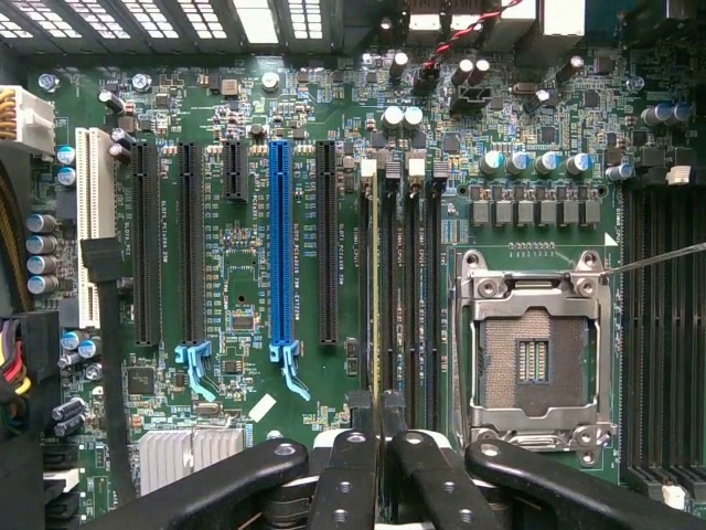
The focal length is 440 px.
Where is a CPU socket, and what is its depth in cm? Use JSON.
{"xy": [537, 345], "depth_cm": 20.1}
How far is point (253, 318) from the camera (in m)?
0.200
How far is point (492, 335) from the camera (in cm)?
20.0
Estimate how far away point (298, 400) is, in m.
0.202
